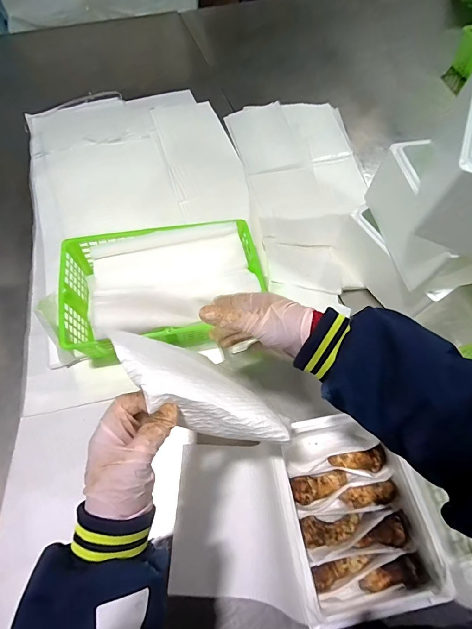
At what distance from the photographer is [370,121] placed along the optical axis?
102.5 cm

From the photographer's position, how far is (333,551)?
1.425 feet

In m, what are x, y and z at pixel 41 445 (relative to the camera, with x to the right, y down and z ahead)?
(-0.320, 0.216, 0.572)

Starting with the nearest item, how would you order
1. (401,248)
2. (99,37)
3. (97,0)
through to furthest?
(401,248) → (99,37) → (97,0)

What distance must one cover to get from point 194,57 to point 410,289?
4.301ft

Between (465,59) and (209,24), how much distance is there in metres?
0.917

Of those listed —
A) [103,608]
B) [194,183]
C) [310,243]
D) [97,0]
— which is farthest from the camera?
[97,0]

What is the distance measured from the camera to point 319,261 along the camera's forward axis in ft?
2.450

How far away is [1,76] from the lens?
1.840 meters

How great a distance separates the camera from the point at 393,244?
614 millimetres

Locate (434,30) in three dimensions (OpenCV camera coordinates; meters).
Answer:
(0.661, -0.948, 1.162)

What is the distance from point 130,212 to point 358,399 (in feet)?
2.251

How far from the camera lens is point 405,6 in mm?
1191

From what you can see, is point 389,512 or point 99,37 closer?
point 389,512

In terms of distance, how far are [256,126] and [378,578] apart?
3.262 feet

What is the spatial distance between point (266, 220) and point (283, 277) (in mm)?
162

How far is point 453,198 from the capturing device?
1.381 feet

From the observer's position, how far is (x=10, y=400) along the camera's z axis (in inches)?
24.57

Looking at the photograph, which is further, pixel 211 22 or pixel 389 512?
pixel 211 22

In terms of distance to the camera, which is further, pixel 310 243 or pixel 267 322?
pixel 310 243

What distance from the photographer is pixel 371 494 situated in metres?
0.464

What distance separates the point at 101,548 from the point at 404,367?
11.45 inches

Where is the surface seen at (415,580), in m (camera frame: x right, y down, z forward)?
(0.218, 0.322, 0.423)
